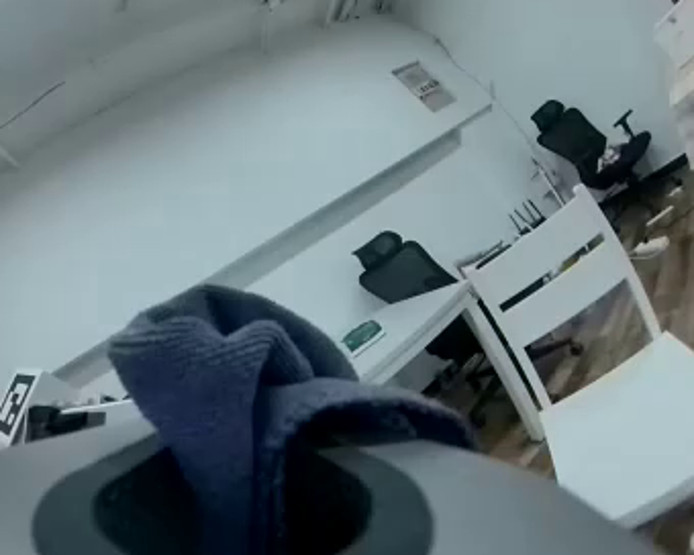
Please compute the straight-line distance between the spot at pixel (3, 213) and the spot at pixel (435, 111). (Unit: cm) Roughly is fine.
350 cm
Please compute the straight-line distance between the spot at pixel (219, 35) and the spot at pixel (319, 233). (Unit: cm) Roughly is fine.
174 cm
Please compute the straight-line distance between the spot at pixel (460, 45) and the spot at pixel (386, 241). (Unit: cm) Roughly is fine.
234 cm
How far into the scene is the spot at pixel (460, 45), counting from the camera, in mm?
2696 mm
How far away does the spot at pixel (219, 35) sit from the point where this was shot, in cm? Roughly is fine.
184 cm
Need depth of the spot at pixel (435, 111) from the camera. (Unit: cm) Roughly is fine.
257 cm
